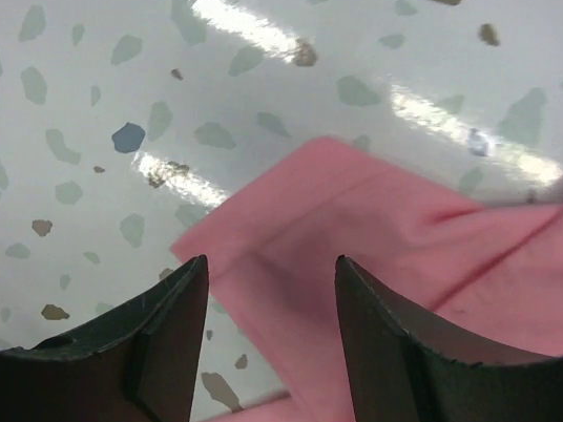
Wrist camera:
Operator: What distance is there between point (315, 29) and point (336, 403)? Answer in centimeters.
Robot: 16.0
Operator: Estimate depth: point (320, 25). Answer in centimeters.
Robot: 15.5
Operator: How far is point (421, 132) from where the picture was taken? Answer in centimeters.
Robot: 15.8
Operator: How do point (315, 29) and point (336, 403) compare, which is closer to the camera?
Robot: point (315, 29)
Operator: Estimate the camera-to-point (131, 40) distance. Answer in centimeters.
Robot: 16.7
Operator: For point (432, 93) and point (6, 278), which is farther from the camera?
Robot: point (6, 278)
